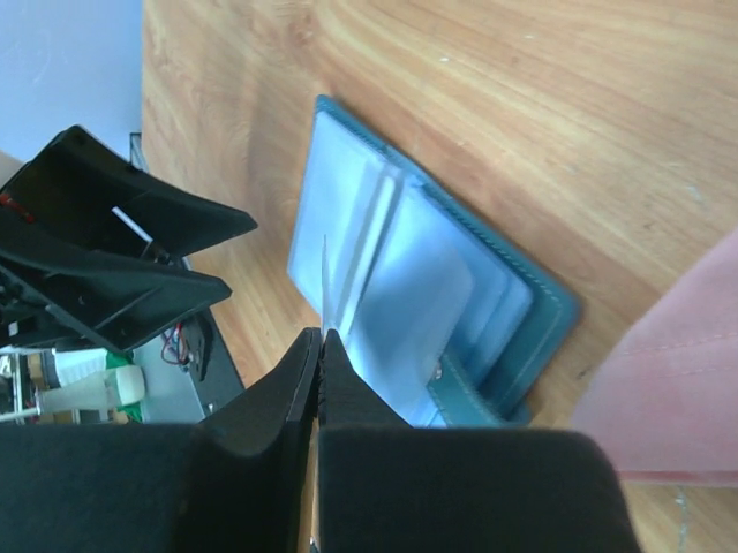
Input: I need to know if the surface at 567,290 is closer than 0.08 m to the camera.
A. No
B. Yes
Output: A
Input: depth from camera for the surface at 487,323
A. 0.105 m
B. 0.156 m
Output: B
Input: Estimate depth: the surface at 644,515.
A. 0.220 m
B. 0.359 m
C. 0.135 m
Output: C
